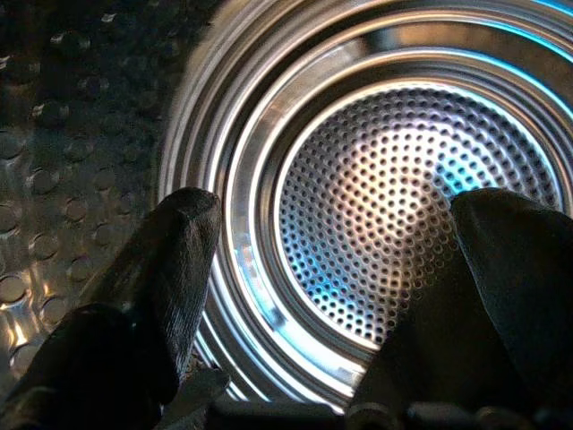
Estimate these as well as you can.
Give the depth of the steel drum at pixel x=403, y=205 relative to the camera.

0.427 m

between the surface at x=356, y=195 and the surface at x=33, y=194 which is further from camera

The surface at x=356, y=195

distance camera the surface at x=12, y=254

0.275 m

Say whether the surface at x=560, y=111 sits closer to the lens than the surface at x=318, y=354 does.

Yes

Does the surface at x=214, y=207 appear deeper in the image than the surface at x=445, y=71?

No

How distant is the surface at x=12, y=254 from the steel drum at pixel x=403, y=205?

0.380 m

